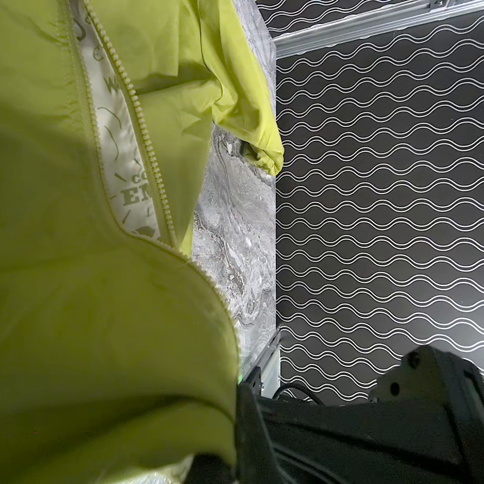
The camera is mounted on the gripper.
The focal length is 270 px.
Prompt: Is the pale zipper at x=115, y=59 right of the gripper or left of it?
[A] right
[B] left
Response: B

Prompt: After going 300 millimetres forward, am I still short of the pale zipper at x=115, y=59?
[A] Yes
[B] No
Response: B

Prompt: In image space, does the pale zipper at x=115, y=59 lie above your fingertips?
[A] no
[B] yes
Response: B

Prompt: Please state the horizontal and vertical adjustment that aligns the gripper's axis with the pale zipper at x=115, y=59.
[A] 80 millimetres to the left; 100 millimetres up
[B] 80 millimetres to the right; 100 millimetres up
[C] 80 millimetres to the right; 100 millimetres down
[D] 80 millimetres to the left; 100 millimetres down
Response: A

